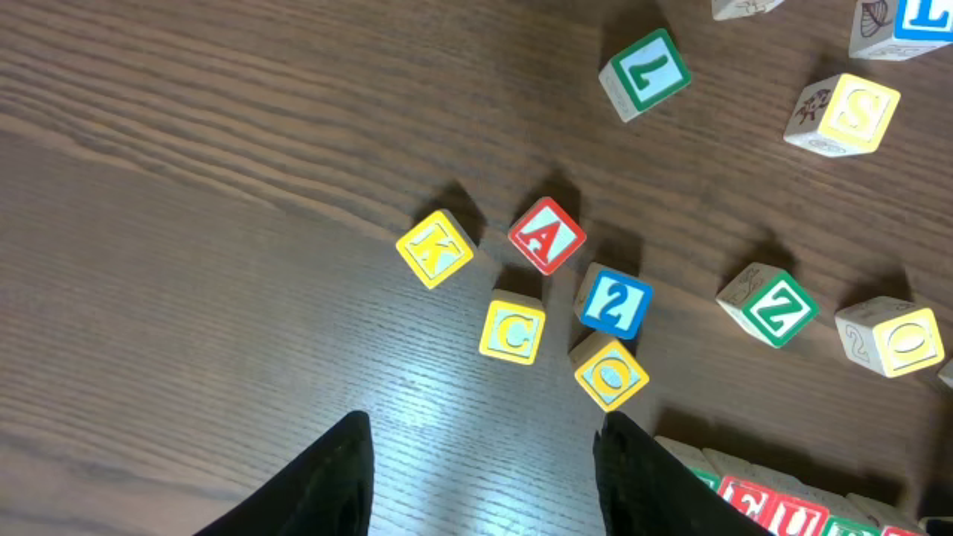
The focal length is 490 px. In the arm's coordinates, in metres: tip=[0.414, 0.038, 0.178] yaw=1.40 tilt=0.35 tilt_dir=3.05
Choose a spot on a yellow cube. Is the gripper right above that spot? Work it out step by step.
Yellow cube: pixel (435, 247)
Where the gripper would land: (487, 297)
Offset right in the image ≈ -0.026 m
Offset up in the image ≈ 0.027 m
Image right, in the arm's axes = (cos(yaw), sin(yaw)) = (cos(1.40), sin(1.40)) = (0.170, 0.985)
Image up, in the arm's axes = (-sin(yaw), cos(yaw)) = (-0.985, 0.170)
Move = offset right × image right + offset up × image up = -0.026 × (0.170, 0.985) + 0.027 × (-0.985, 0.170) = (-0.031, -0.021) m
New position = tip + move = (0.414, 0.038) + (-0.031, -0.021) = (0.383, 0.017) m
Distance to move = √((-0.031)² + (-0.021)²) = 0.037 m
Lined up (within 0.02 m)? 0.037 ≥ 0.02, so no
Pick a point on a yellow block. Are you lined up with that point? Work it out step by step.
Yellow block: pixel (611, 374)
Where the gripper would land: (487, 297)
Offset right in the image ≈ 0.065 m
Offset up in the image ≈ -0.037 m
Image right, in the arm's axes = (cos(yaw), sin(yaw)) = (cos(1.40), sin(1.40)) = (0.170, 0.985)
Image up, in the arm's axes = (-sin(yaw), cos(yaw)) = (-0.985, 0.170)
Move = offset right × image right + offset up × image up = 0.065 × (0.170, 0.985) + (-0.037) × (-0.985, 0.170) = (0.047, 0.058) m
New position = tip + move = (0.414, 0.038) + (0.047, 0.058) = (0.461, 0.096) m
Distance to move = √(0.047² + 0.058²) = 0.075 m
Lined up (within 0.02 m)? 0.075 ≥ 0.02, so no
